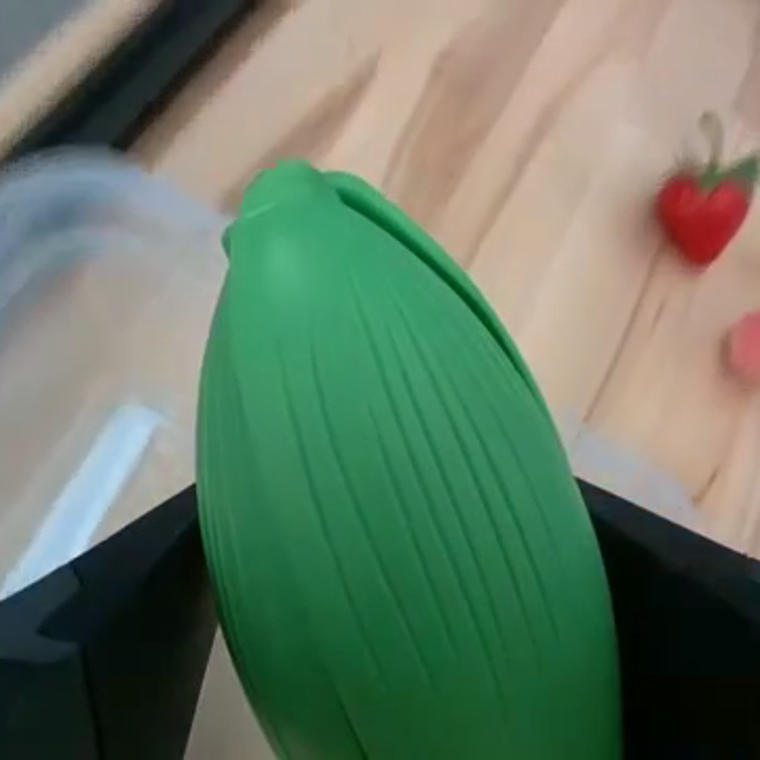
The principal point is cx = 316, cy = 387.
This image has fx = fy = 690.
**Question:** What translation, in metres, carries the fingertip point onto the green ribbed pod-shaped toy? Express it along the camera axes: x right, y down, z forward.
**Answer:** (-0.001, -0.003, -0.040)

